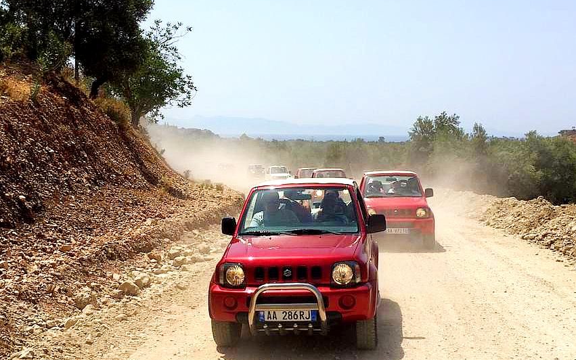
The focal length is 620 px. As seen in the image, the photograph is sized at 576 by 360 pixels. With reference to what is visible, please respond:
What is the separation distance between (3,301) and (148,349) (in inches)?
76.5

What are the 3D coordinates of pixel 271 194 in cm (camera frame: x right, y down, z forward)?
(-21, 18, 754)

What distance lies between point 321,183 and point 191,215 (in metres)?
9.44

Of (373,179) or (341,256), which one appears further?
(373,179)

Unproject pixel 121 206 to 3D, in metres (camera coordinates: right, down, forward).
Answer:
(-3.79, 0.61, 14.11)

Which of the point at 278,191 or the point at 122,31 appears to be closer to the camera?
the point at 278,191

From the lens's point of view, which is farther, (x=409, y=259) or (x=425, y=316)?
(x=409, y=259)

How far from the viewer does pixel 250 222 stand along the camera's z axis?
7327 millimetres

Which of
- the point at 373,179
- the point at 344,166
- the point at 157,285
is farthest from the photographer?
the point at 344,166

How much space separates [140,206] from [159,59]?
1580 centimetres

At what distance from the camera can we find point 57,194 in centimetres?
1218

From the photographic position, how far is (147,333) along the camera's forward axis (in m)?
7.35

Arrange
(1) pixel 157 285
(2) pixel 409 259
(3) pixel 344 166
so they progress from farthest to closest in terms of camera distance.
(3) pixel 344 166 → (2) pixel 409 259 → (1) pixel 157 285

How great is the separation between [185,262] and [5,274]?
4170 mm

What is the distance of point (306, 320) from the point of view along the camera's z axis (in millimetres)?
5905

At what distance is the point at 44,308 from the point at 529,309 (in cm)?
614

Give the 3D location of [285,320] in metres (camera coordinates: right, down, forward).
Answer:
(-0.02, 1.34, 5.91)

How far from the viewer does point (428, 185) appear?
44.8m

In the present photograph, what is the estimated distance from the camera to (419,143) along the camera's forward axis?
59598 mm

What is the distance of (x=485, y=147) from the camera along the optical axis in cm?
4280

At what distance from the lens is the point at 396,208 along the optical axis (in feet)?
45.4

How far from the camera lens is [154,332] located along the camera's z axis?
24.2ft

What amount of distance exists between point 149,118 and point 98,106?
55.8ft
